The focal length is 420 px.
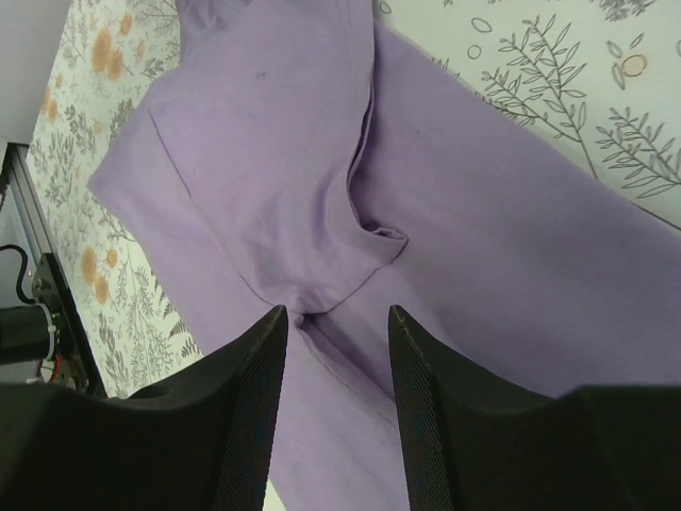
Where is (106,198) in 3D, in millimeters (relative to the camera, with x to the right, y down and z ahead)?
(-197, -52, 350)

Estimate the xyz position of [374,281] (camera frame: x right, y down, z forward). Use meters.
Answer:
(0.017, 0.011, 0.214)

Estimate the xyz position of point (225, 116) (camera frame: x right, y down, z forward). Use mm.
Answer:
(-77, -96, 278)

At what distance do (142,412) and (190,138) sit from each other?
0.916 ft

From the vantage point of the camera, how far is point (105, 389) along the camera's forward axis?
16.05 inches

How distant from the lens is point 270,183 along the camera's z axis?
0.831 feet

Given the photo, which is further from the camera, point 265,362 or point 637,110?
point 637,110

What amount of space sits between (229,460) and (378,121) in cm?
18.0

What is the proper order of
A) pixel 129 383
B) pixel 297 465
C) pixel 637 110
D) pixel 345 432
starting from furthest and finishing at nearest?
pixel 129 383 → pixel 297 465 → pixel 345 432 → pixel 637 110

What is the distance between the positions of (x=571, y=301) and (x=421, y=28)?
0.142m

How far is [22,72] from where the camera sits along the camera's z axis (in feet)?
1.762

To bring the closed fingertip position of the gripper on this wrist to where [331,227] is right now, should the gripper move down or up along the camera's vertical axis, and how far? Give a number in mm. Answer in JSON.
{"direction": "up", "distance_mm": 37}

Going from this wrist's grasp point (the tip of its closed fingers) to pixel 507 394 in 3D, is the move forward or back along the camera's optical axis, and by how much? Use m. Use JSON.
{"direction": "back", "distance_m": 0.077}

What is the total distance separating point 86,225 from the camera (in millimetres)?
441

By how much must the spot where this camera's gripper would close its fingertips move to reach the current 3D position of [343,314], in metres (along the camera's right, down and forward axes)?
(0.003, 0.010, 0.077)

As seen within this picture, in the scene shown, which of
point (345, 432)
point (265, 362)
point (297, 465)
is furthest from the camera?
point (297, 465)

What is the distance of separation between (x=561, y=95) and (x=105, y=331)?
1.393ft

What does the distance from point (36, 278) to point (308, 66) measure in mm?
487

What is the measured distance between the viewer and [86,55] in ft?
1.470

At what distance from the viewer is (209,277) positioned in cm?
29.9

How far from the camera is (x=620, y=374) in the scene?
5.84 inches

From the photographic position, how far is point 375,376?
0.697 ft

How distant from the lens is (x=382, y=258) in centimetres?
21.1

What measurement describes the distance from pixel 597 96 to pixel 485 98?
0.140 feet

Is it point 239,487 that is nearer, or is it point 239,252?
point 239,487

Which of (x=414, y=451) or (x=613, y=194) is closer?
(x=414, y=451)

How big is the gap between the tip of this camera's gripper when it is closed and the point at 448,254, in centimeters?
6.8
